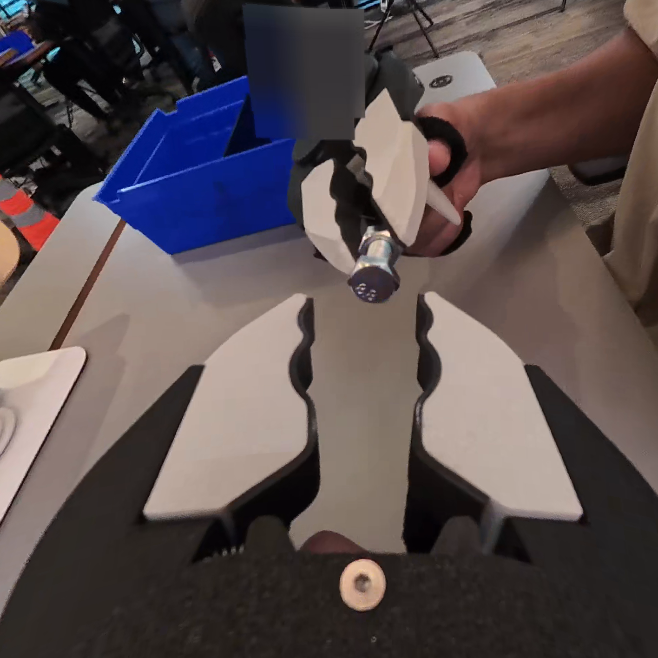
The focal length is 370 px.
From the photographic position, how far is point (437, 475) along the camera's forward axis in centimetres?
6.6

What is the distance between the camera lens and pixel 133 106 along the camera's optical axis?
353.6 cm

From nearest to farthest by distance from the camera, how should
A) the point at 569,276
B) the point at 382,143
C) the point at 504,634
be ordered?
the point at 504,634, the point at 382,143, the point at 569,276

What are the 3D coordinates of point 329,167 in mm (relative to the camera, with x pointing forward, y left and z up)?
(196, -2, 84)

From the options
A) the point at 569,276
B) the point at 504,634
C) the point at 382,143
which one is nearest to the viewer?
the point at 504,634

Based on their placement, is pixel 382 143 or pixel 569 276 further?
pixel 569 276

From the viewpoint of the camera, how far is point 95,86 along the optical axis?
3374 millimetres

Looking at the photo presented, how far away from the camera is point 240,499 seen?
0.215 feet

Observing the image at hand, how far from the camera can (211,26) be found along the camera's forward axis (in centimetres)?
19.0

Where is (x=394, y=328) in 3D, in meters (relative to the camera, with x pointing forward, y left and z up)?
(0.314, -0.058, 0.000)

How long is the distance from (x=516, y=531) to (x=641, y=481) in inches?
1.01

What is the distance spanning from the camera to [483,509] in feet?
0.200

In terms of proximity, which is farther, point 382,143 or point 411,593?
point 382,143

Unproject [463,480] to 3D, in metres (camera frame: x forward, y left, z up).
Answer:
(0.064, -0.024, -0.027)

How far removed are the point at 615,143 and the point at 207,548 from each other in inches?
15.72

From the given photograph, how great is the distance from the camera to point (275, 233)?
461 mm

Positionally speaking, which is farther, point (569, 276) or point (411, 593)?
point (569, 276)

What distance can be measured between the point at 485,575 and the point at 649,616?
22 mm

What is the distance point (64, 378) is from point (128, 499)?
0.449m

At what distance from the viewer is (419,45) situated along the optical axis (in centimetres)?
239.8

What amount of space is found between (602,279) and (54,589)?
33.2 cm

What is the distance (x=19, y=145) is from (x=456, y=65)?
2.861 meters

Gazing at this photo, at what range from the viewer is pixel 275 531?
0.195 ft
